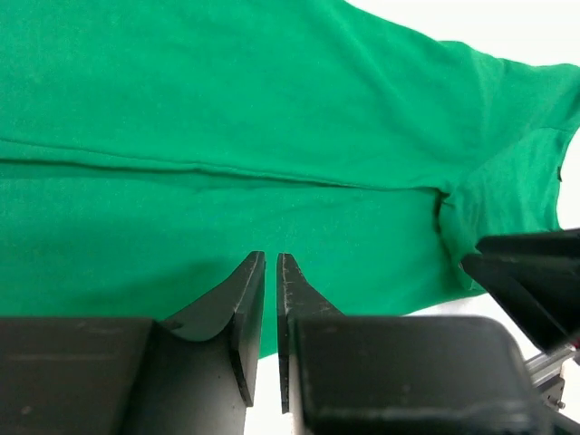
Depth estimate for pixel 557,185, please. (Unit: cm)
roughly 38.3 centimeters
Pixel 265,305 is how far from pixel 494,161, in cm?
roughly 23.9 centimeters
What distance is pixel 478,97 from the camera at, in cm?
roughly 27.3 centimeters
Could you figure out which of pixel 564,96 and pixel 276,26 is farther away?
pixel 564,96
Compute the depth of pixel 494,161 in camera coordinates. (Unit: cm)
roughly 30.7 centimeters
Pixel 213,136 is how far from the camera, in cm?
roughly 17.3 centimeters
